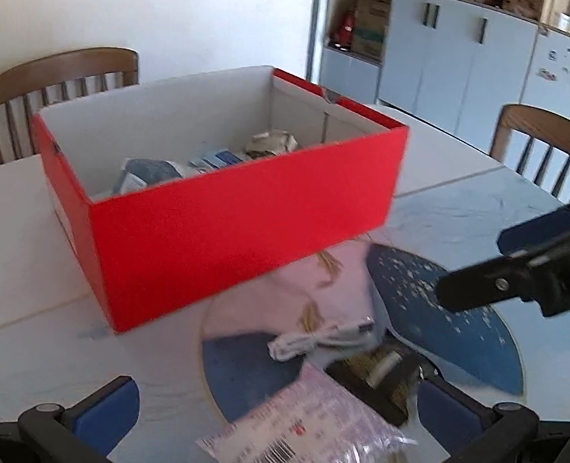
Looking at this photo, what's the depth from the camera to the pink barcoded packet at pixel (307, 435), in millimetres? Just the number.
192
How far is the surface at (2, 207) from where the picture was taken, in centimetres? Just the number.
40.6
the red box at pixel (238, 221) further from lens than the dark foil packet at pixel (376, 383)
yep
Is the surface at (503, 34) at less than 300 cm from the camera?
yep
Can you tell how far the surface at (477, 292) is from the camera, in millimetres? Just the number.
177
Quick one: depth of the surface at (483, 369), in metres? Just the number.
0.285
